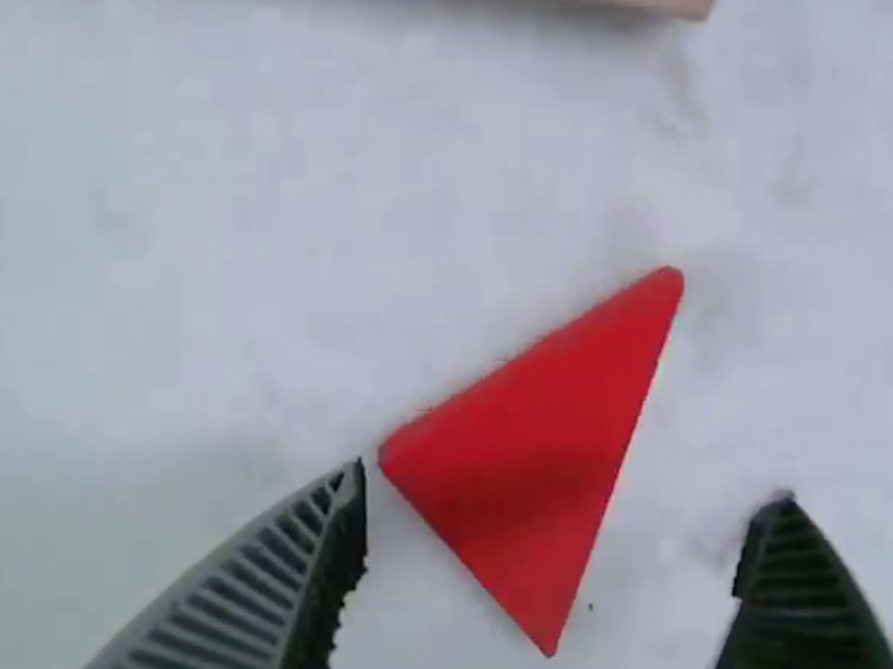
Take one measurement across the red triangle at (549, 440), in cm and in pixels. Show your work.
Physical size ~ 4.1 cm
Opposite edges: (445, 404), (620, 465)
Size in pixels = sqrt((620 - 445)**2 + (465 - 404)**2) = 185 px
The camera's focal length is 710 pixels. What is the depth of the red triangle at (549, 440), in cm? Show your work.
Distance from the camera = focal length * physical size / size in pixels = 710 * 4.1 / 185 = 15.7 cm
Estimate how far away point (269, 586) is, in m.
0.096
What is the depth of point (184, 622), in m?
0.089
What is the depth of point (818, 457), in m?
0.168
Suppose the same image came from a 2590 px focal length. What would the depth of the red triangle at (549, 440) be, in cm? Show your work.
Distance from the camera = focal length * physical size / size in pixels = 2590 * 4.1 / 185 = 57.4 cm
